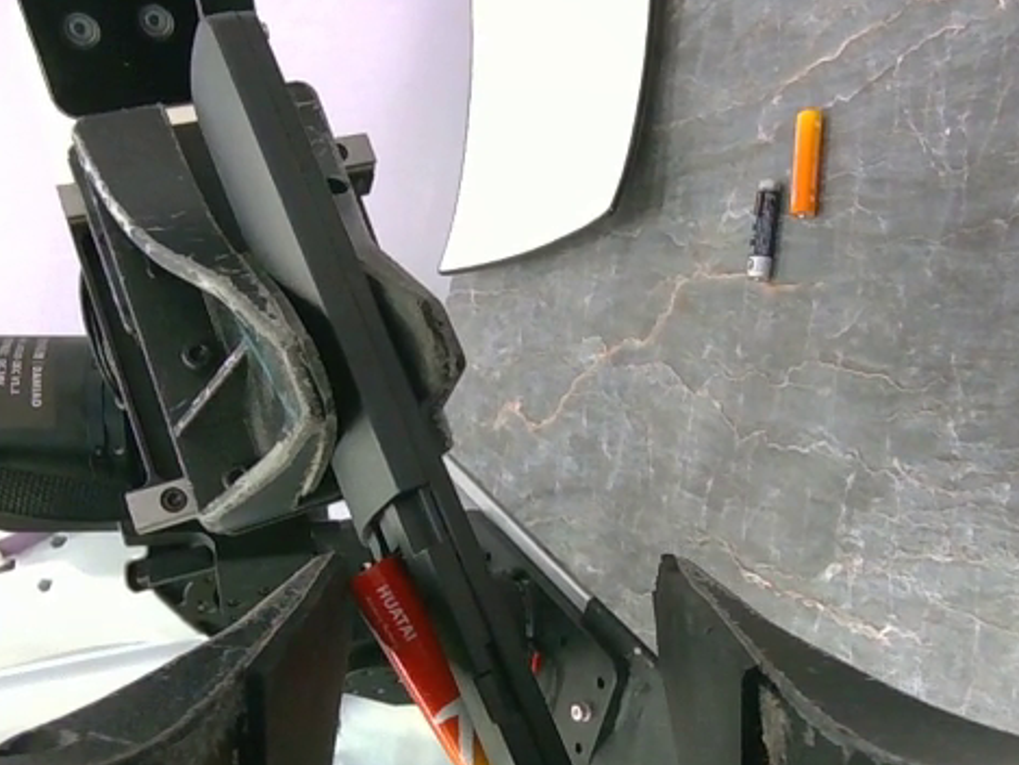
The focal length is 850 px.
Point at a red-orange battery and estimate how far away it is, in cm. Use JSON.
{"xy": [392, 603], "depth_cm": 13.7}
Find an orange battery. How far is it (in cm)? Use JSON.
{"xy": [811, 122], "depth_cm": 34.6}
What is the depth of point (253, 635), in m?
0.108
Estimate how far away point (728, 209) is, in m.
0.393
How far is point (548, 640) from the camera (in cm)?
47.0
